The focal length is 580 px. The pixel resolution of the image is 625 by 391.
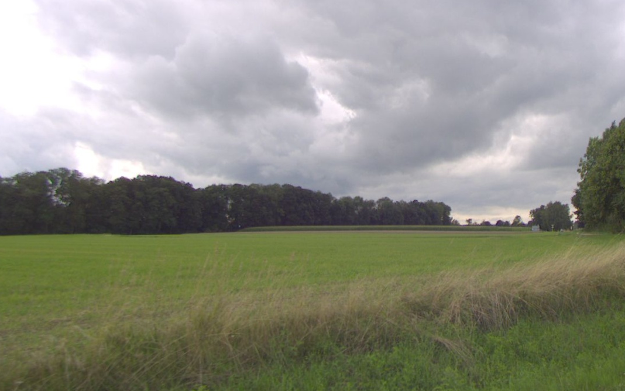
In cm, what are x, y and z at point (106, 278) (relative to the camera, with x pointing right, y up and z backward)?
(-521, -207, -1571)

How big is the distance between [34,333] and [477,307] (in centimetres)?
534

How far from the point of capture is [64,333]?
23.2 feet

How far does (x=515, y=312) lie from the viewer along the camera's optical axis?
7.63 m

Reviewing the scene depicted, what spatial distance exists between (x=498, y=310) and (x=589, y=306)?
231 centimetres

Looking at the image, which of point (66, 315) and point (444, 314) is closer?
point (444, 314)

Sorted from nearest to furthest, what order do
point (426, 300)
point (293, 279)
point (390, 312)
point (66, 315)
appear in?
point (390, 312), point (426, 300), point (66, 315), point (293, 279)

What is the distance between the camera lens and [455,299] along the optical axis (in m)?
7.23

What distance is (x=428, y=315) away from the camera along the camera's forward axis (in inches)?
291

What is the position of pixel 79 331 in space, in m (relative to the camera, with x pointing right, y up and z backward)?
(-2.62, -1.51, -6.99)

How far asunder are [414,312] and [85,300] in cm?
639

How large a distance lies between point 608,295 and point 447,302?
11.8 ft

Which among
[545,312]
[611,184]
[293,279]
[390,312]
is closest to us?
[390,312]

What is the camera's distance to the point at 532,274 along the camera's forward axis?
28.4 feet

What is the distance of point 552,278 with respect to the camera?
339 inches

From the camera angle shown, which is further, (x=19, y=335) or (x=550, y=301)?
(x=550, y=301)

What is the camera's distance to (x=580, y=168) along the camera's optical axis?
68.4 metres

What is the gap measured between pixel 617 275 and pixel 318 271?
7.96 m

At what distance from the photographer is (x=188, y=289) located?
12017 millimetres

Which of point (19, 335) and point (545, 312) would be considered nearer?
point (19, 335)

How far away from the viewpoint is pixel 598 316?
8273mm

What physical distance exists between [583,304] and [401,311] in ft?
11.3

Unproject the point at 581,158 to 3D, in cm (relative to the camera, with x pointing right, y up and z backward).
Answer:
(3271, 431, -6732)
